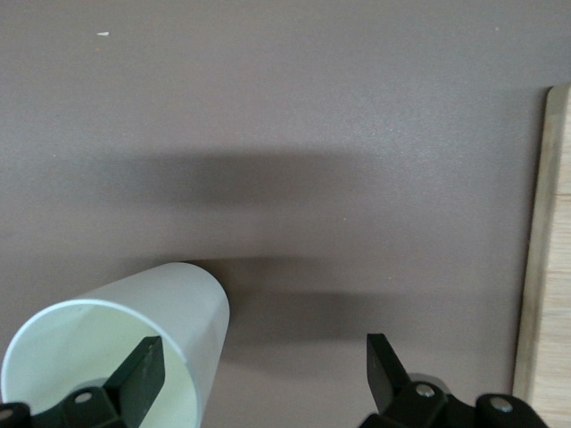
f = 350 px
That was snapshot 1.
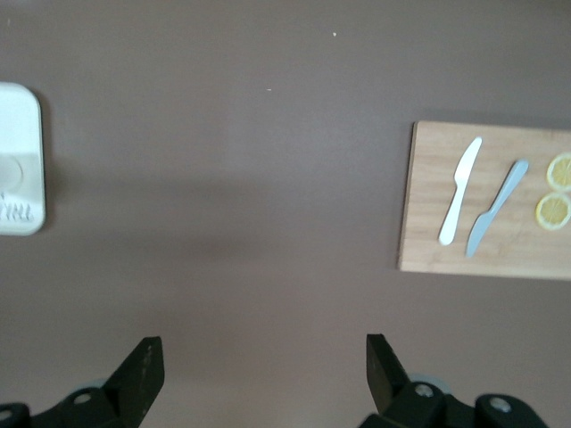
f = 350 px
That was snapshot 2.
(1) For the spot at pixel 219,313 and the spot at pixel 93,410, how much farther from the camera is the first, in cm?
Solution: 47.3
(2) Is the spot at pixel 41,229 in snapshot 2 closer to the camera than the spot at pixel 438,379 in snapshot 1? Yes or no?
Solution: No.
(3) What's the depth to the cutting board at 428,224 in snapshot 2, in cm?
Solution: 54.5
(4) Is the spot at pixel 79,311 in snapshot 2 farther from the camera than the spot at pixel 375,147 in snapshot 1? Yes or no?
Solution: Yes.
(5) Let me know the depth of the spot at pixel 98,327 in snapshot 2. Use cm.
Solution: 56.7
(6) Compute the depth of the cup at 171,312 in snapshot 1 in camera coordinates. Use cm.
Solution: 13.0
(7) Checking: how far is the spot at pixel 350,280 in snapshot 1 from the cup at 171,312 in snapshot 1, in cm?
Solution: 9.9
